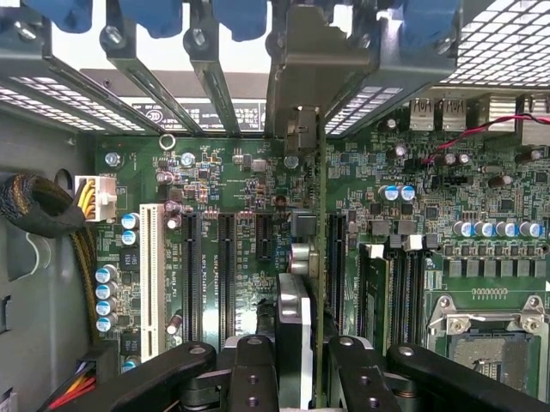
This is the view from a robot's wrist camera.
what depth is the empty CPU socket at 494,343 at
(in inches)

7.9in

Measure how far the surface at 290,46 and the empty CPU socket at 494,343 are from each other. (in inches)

8.3in

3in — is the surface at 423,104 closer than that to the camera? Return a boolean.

False

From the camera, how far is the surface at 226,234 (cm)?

18.9cm

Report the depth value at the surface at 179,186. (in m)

0.191m

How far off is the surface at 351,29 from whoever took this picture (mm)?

84mm

